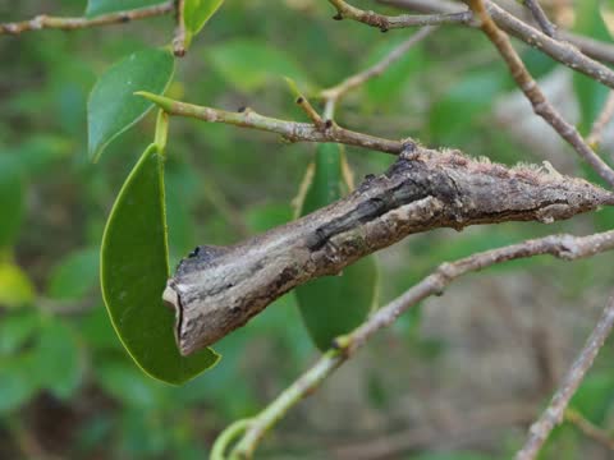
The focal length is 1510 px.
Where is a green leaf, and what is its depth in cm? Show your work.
Position in the image: (143, 275)
Endpoints: (146, 150), (161, 380)
Span in the image = sqrt((161 - 146)^2 + (380 - 150)^2) = 230 px
True span ≈ 4.5 cm
Distance = focal length * true span / span in the image = 1510 * 4.5 / 230 = 29.5 cm
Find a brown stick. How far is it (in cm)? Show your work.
Position in the image: (363, 233)
Endpoints: (168, 302), (578, 179)
Span in the image = sqrt((578 - 168)^2 + (302 - 179)^2) = 428 px
True span ≈ 7.9 cm
Distance = focal length * true span / span in the image = 1510 * 7.9 / 428 = 27.9 cm
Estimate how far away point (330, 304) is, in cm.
35.4
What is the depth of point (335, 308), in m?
0.354
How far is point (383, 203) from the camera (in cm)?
28.0
